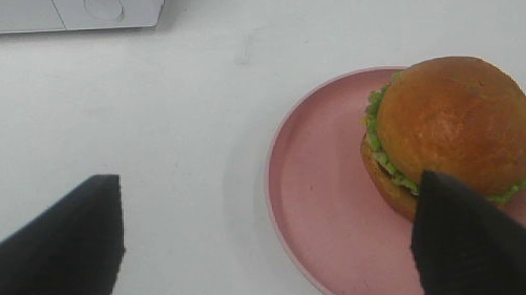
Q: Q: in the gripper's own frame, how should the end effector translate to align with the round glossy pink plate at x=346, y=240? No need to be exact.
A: right: 6 cm / down: 17 cm
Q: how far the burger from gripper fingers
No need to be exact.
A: approx. 23 cm
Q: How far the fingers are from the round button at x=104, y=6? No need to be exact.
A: approx. 42 cm
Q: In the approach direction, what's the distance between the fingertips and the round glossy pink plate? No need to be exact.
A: approx. 21 cm
